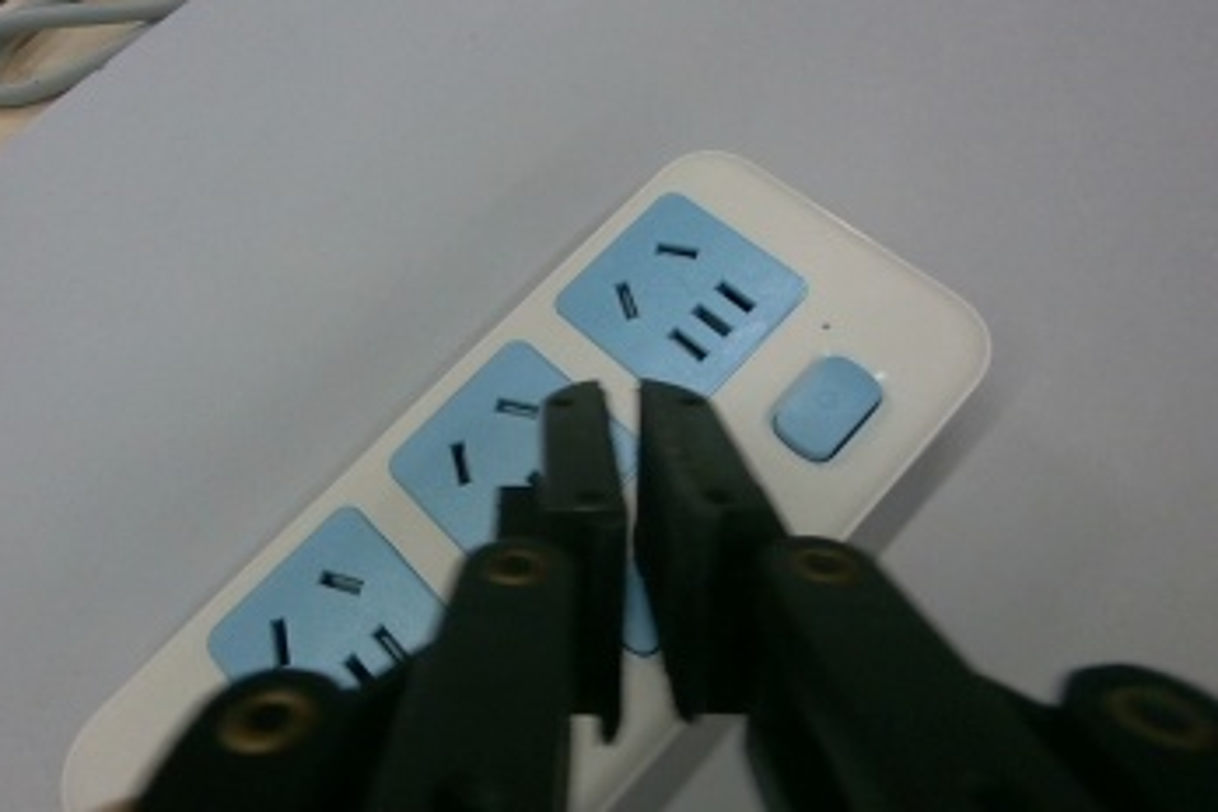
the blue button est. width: 1.3cm
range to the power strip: 14.0cm
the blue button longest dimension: 1.9cm
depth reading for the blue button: 12.9cm
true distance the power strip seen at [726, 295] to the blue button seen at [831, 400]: 2.7cm
